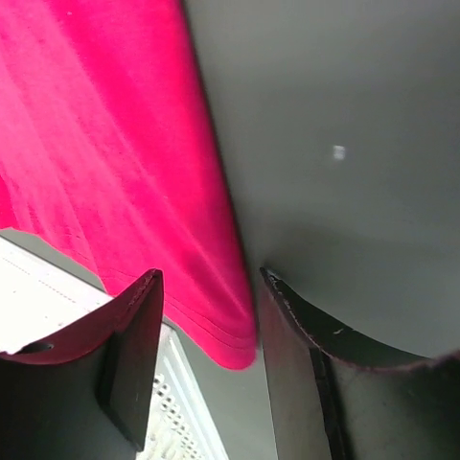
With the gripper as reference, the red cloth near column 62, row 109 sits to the left.
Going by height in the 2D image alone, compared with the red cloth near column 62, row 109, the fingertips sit lower.
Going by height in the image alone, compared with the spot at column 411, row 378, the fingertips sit higher.
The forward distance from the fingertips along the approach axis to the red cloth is 7 cm.
